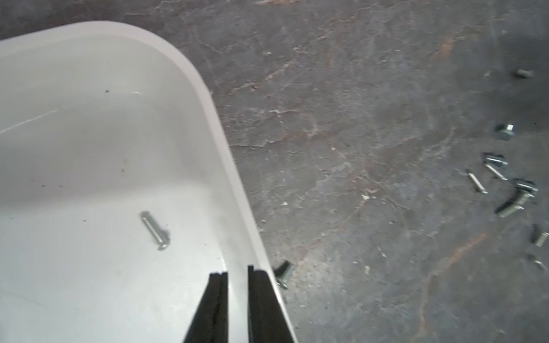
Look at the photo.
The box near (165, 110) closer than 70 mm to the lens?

No

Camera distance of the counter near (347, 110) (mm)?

I'd say 231 mm.

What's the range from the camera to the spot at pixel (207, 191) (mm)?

Estimated at 184 mm.

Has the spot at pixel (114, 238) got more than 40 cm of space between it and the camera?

No

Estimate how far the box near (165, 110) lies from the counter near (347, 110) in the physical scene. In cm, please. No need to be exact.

Best guess: 14 cm.

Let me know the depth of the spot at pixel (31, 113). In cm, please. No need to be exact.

14 cm.

